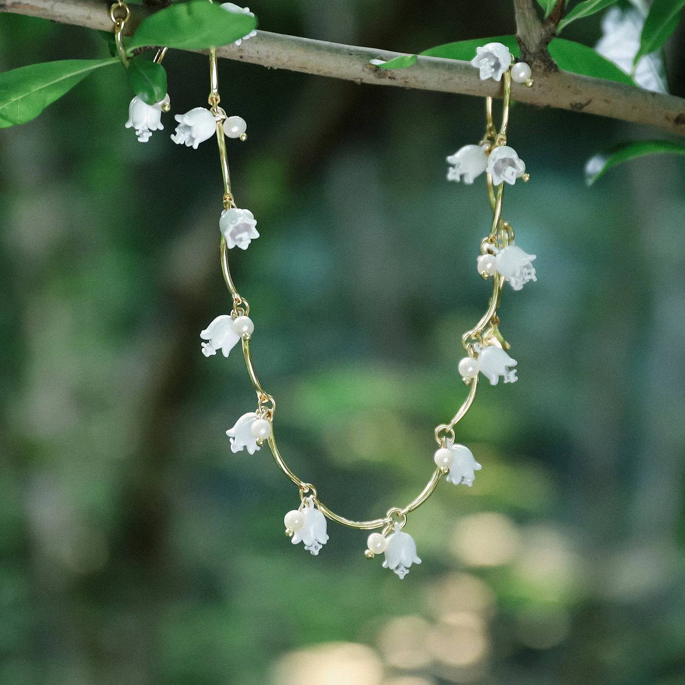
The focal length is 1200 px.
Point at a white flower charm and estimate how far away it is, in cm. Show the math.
Position in the image: (311, 529)
Opposite edges: (310, 497), (314, 555)
Span in pixels = sqrt((314 - 310)^2 + (555 - 497)^2) = 58 px
Actual span ≈ 1.5 cm
Distance from the camera = focal length * actual span / span in pixels = 1200 * 1.5 / 58 = 31.0 cm
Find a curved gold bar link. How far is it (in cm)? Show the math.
Position in the image: (487, 314)
Opposite edges: (466, 349), (503, 279)
Span in pixels = sqrt((503 - 466)^2 + (349 - 279)^2) = 79 px
Actual span ≈ 2.1 cm
Distance from the camera = focal length * actual span / span in pixels = 1200 * 2.1 / 79 = 31.9 cm
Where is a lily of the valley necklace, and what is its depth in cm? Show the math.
Position in the image: (473, 341)
Opposite edges: (366, 554), (478, 49)
Span in pixels = sqrt((478 - 366)^2 + (554 - 49)^2) = 517 px
Actual span ≈ 13.2 cm
Distance from the camera = focal length * actual span / span in pixels = 1200 * 13.2 / 517 = 30.6 cm
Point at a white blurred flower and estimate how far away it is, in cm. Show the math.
Position in the image: (628, 48)
Opposite edges: (606, 12), (659, 92)
Span in pixels = sqrt((659 - 606)^2 + (92 - 12)^2) = 96 px
Actual span ≈ 2.8 cm
Distance from the camera = focal length * actual span / span in pixels = 1200 * 2.8 / 96 = 35.0 cm
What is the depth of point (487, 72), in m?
0.273
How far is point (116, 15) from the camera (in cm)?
26.4
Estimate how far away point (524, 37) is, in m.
0.281
